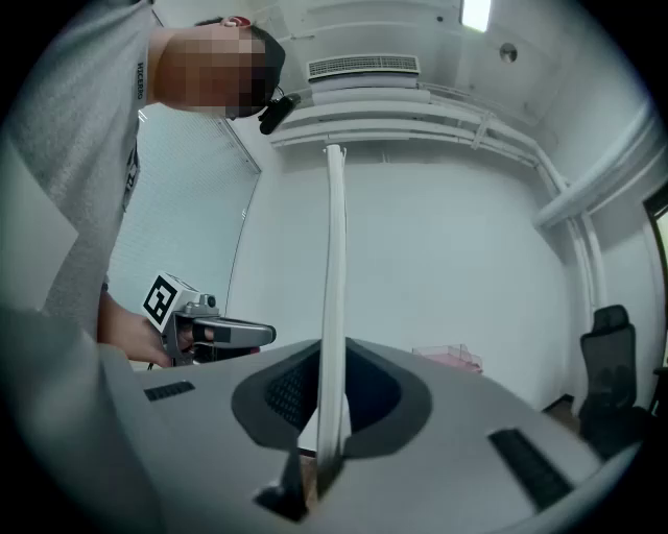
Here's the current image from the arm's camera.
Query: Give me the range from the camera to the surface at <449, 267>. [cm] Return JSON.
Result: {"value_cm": 95.1}
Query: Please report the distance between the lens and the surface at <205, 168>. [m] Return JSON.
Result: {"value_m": 0.645}
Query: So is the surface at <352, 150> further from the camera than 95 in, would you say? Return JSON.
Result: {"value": false}
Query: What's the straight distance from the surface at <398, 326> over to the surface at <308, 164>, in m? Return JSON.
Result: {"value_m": 1.580}
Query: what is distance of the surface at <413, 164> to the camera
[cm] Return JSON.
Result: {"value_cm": 119.0}
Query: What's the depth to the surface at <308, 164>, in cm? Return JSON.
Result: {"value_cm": 136.3}
